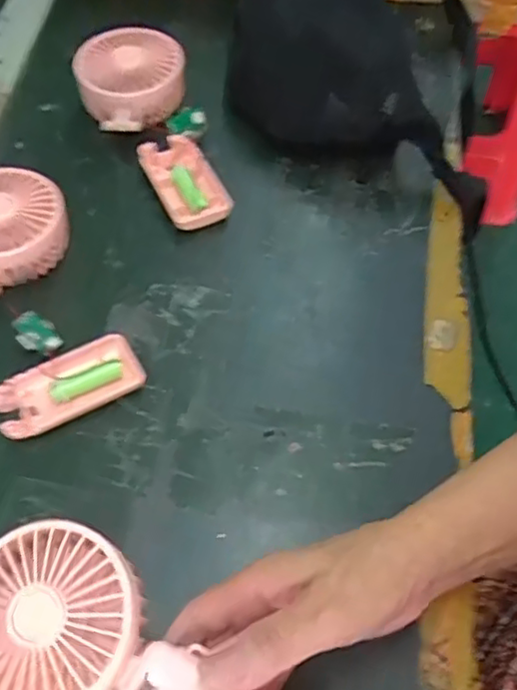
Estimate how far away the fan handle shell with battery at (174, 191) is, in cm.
51.7
